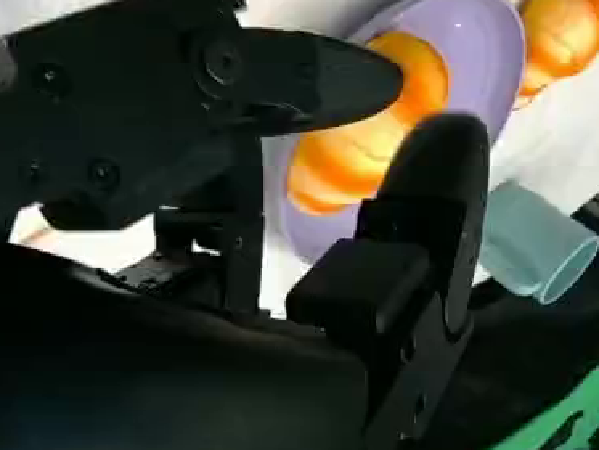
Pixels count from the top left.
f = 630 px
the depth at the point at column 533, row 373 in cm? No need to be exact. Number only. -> 99
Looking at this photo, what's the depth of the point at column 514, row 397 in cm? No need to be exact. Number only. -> 96
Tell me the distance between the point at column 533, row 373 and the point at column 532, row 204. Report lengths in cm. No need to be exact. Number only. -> 54
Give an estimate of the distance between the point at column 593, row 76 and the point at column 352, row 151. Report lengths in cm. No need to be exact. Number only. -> 34
